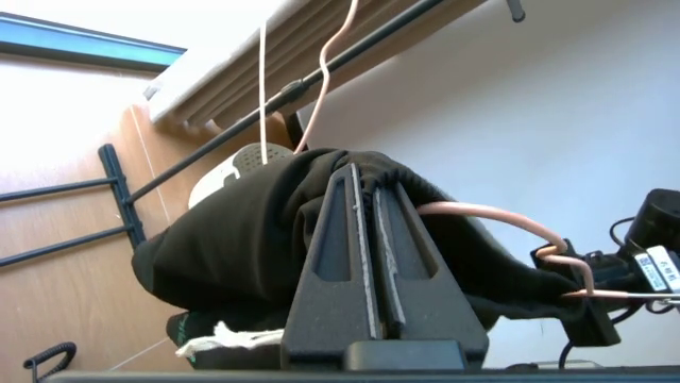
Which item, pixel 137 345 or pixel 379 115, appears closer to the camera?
pixel 137 345

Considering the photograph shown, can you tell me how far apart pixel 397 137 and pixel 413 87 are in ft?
0.765

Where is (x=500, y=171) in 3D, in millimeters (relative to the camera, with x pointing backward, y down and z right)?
(-1391, -80, 674)

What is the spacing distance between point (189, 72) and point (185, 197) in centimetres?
46.0

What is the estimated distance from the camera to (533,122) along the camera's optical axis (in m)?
1.321

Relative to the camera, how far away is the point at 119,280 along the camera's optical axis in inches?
40.64

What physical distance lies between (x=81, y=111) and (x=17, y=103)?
0.152 m

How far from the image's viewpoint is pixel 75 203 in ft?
3.292

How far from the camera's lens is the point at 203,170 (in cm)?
141.0

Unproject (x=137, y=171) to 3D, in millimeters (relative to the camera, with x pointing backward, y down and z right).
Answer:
(-1179, -67, -677)

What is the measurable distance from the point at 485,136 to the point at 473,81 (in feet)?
0.773

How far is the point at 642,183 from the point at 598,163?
5.59 inches

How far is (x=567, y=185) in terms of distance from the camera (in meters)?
1.278

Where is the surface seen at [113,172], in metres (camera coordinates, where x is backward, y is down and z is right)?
(-1.103, -0.060, -0.713)

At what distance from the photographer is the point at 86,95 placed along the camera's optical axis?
112.5 cm

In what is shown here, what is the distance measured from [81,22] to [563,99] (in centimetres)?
171.3

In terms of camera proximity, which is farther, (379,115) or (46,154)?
(379,115)

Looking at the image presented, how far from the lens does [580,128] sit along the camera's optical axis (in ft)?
4.084

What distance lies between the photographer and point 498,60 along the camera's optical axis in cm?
136.6

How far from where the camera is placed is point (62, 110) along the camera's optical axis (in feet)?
3.465

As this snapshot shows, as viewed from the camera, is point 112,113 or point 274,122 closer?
point 112,113
